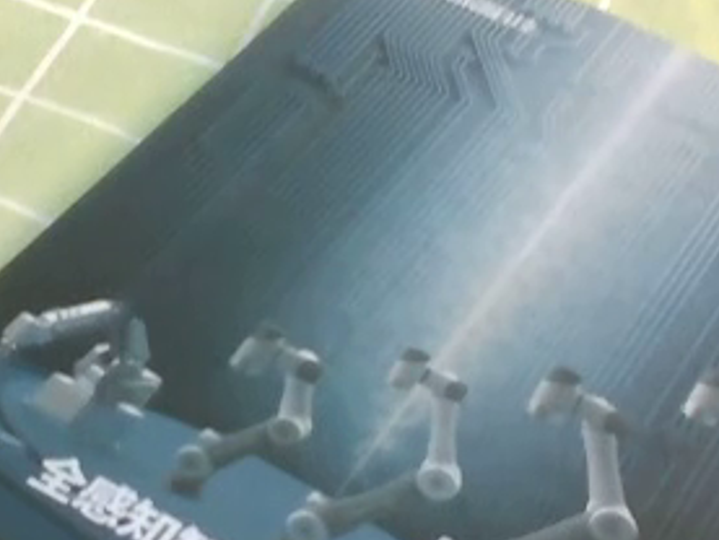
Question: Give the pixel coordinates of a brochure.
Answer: (393, 450)

